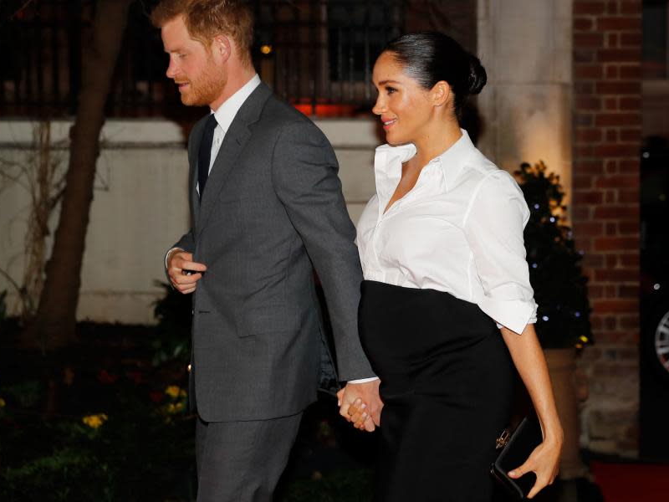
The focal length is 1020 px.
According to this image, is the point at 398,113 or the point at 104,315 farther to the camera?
the point at 104,315

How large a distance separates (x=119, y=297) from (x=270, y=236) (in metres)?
5.24

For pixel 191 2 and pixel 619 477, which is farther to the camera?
pixel 619 477

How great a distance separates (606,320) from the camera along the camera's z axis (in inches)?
257

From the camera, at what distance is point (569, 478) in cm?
578

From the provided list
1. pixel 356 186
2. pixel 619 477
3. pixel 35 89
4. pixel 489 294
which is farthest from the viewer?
pixel 35 89

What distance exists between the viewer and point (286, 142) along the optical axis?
3.12 metres

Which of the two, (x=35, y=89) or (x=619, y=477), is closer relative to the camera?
(x=619, y=477)

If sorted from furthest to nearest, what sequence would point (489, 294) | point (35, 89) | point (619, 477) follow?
point (35, 89) > point (619, 477) > point (489, 294)

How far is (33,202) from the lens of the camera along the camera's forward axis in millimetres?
8076

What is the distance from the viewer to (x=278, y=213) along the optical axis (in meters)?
3.13

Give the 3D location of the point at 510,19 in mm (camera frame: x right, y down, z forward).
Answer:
(1092, -1435, 6286)

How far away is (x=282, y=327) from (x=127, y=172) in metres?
5.31

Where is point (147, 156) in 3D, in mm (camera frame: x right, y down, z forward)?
(-1480, -752, 8111)

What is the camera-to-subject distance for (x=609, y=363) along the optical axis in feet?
21.6

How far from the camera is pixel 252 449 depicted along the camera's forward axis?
10.2 feet

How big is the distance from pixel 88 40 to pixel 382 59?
4.96 m

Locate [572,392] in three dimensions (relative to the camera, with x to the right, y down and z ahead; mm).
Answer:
(1352, 806, 5747)

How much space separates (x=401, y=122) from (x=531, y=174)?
3.17 meters

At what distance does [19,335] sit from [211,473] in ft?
16.2

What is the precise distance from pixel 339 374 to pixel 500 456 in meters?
0.61

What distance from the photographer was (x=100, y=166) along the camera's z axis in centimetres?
819

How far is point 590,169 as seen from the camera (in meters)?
6.41
